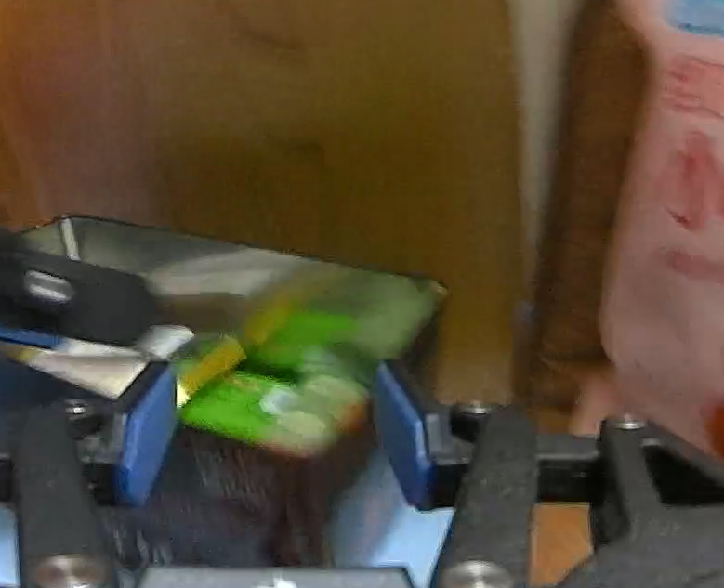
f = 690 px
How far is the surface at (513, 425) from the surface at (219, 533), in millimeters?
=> 130 millimeters
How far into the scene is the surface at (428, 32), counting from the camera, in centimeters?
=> 25.2 centimeters
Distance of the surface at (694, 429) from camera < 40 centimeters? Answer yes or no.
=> Yes
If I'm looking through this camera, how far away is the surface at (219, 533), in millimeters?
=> 197 millimeters
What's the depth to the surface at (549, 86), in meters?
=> 0.246 meters
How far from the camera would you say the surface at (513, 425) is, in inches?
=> 3.8 inches
